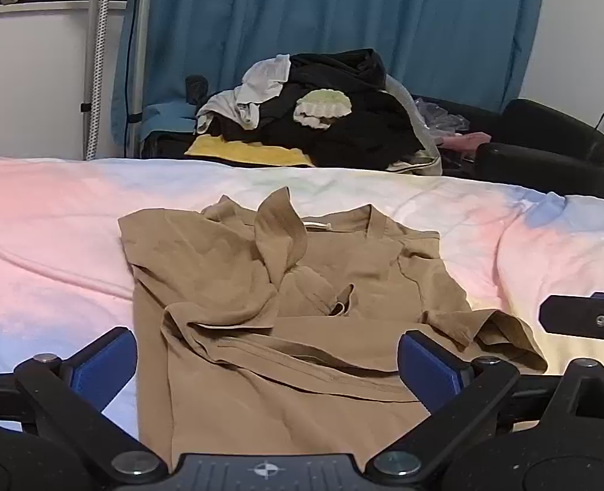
plain tan shirt position in the image: (272, 305)
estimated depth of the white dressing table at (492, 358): no white dressing table in view
